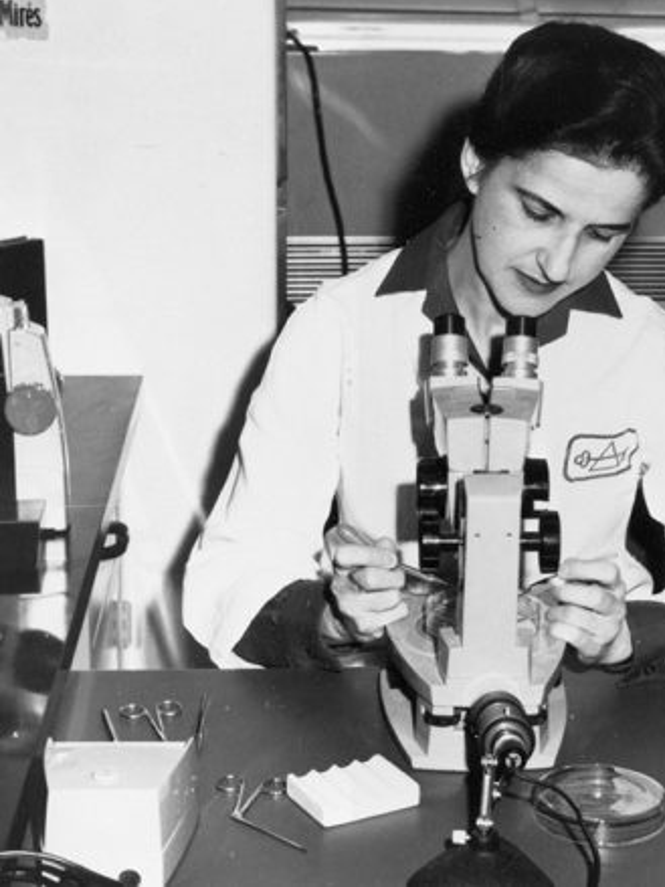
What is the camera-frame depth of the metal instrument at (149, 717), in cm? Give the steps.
Opposite edges: (116, 714), (180, 714)
Real size parallel to the image plane ≈ 5.8 cm
Size in the image = 180 − 116 = 64 px
Focal length ≈ 1580 px
Depth = focal length × real size ÷ size in the image = 1580 × 5.8 ÷ 64 = 143.2 cm
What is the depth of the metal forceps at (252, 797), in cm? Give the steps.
Opposite edges: (229, 813), (306, 849)
Real size parallel to the image plane ≈ 7.0 cm
Size in the image = √((306 − 229)² + (849 − 813)²) = 85 px
Depth = focal length × real size ÷ size in the image = 1580 × 7.0 ÷ 85 = 130.1 cm
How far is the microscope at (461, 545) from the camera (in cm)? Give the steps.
Opposite edges: (461, 320), (461, 773)
Real size parallel to the image plane ≈ 37.0 cm
Size in the image = 773 − 320 = 453 px
Depth = focal length × real size ÷ size in the image = 1580 × 37.0 ÷ 453 = 129.1 cm
